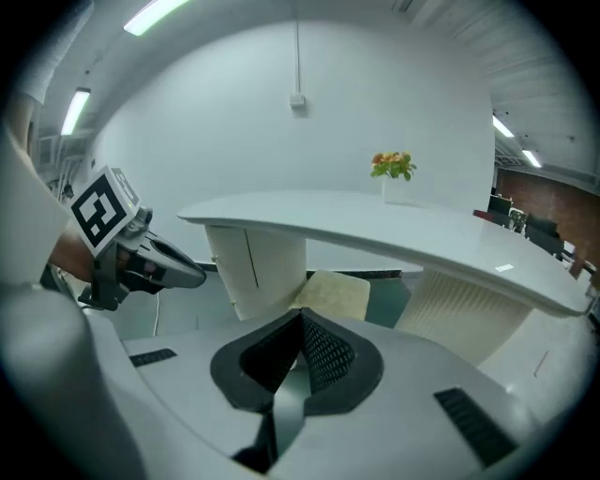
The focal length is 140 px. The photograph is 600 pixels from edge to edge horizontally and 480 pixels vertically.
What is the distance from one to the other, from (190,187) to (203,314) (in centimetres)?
101.3

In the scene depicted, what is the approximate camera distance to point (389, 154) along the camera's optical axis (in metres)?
0.311

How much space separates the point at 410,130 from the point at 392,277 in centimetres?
116.1

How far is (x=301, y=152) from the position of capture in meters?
0.817

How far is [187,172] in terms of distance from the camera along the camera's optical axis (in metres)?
0.898

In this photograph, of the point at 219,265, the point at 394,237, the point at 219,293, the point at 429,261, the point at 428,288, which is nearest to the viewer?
the point at 429,261

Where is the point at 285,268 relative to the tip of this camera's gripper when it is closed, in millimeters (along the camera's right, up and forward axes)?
(-46, -53, 388)

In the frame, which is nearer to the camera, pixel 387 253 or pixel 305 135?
pixel 387 253

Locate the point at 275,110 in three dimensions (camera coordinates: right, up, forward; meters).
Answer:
(-0.160, 0.821, 0.708)

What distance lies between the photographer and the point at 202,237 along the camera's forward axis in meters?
1.131

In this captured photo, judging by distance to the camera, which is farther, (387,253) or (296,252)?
(296,252)

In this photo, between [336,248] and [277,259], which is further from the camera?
[336,248]

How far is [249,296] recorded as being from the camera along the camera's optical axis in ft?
1.592

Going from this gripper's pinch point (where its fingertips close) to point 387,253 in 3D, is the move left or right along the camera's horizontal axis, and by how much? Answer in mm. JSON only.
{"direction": "right", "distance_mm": 100}

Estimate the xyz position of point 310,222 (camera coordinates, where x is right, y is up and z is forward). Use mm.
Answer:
(14, 22, 192)

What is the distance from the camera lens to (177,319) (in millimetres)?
784

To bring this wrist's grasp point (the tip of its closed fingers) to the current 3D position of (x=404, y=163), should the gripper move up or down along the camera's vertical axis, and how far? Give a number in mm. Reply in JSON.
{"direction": "up", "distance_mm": 246}

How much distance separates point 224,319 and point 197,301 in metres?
0.334

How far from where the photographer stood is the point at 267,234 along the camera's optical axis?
406mm

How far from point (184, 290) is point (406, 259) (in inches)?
61.27

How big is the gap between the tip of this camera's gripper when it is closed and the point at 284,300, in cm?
48.5

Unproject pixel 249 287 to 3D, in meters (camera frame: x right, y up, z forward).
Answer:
(-0.177, -0.170, 0.465)

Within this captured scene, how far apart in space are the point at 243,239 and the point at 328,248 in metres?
0.784

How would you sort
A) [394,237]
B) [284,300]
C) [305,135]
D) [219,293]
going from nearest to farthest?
1. [394,237]
2. [284,300]
3. [305,135]
4. [219,293]

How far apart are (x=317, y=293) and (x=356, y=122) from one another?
1.008 metres

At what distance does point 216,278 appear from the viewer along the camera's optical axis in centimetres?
119.9

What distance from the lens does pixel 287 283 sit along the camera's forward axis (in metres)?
0.525
